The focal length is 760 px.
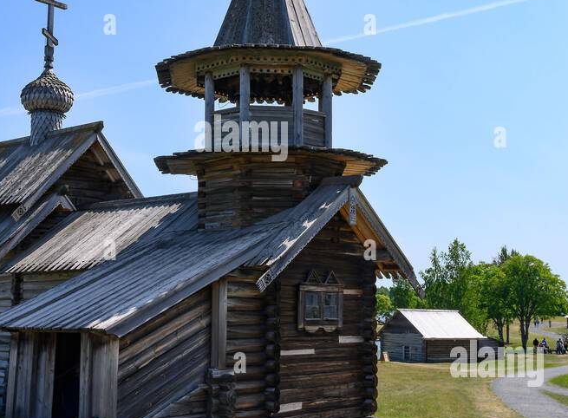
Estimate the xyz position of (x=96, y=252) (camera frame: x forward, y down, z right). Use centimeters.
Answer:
(2202, 128, -551)

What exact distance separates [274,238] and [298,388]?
12.7 feet

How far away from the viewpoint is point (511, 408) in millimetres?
35447

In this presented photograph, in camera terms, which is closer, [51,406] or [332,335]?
[51,406]

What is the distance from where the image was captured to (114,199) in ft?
93.8

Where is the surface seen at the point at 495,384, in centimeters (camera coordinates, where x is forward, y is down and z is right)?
(4853, 1091, 1313)

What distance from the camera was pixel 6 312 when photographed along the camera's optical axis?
18.2 m

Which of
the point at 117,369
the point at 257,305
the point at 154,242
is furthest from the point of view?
the point at 154,242

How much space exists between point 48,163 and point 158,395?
13.4 meters

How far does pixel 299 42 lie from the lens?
68.5 feet

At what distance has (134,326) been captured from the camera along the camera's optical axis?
15.5m

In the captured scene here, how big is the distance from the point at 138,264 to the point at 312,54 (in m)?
7.26

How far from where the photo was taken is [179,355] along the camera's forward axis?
16679 millimetres

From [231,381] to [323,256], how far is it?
434 cm

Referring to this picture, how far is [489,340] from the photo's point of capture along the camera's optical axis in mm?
75657

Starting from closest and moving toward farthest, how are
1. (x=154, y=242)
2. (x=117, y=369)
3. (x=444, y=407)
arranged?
(x=117, y=369) → (x=154, y=242) → (x=444, y=407)

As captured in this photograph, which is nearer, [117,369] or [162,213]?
[117,369]

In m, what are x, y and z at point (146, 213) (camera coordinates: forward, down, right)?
(23.95, 0.15, -4.38)

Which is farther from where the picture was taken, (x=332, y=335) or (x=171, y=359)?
(x=332, y=335)

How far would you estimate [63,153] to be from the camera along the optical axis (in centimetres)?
2716

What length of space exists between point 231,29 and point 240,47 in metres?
1.61

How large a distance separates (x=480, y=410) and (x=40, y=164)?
21.5 metres

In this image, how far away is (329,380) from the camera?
65.5ft
